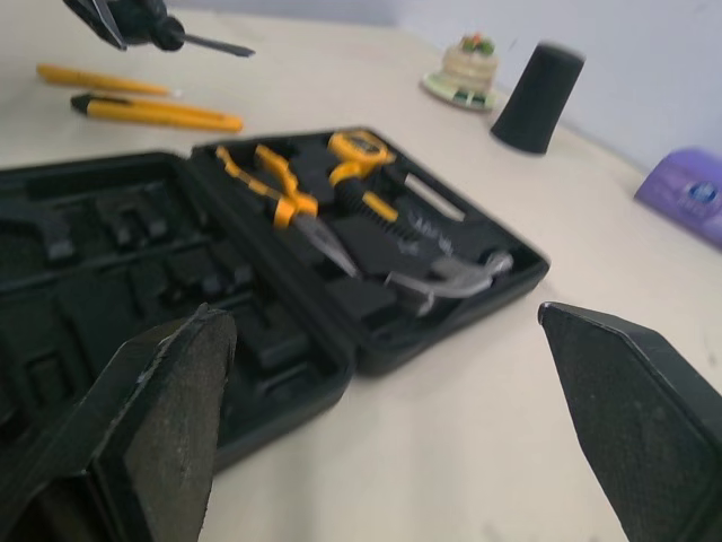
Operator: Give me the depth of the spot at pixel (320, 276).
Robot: 27.1 centimetres.
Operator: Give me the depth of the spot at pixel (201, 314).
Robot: 8.2 centimetres.
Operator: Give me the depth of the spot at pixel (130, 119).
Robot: 38.6 centimetres.
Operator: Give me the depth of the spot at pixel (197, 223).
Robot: 28.2 centimetres.
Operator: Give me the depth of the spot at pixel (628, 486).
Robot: 7.0 centimetres.
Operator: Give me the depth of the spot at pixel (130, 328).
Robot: 21.2 centimetres.
